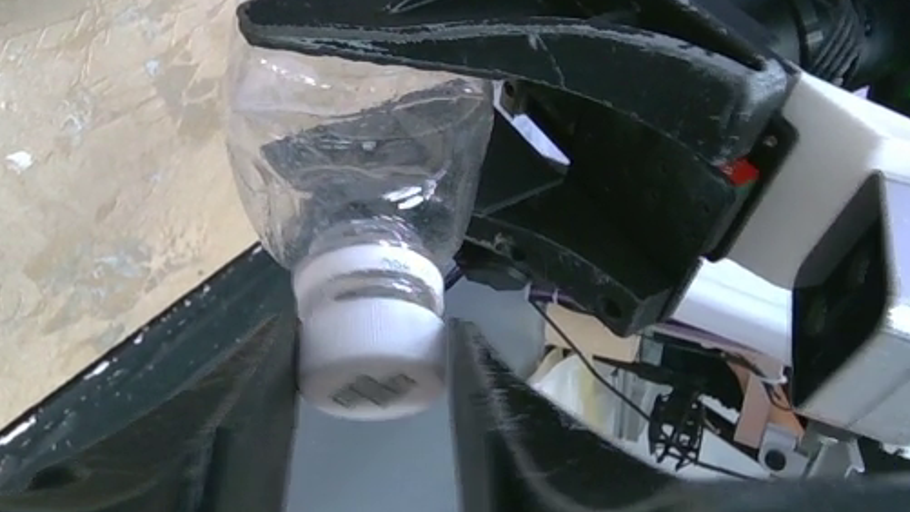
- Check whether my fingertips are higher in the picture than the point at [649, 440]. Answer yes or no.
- Yes
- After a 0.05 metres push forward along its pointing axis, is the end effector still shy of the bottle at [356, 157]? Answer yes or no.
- No
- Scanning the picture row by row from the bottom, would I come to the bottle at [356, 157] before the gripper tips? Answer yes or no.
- No
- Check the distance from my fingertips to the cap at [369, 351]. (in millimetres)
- Around 20 millimetres
